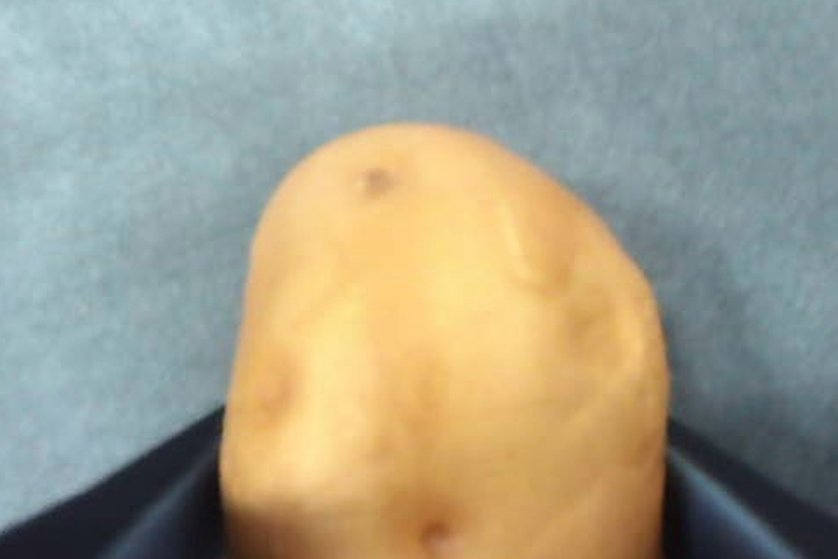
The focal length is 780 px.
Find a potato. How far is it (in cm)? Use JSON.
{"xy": [439, 356], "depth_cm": 8.4}
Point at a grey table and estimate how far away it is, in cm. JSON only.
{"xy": [91, 113], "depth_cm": 16.1}
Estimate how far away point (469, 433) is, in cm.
8.2
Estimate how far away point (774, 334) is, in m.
0.139
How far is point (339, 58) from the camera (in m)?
0.161
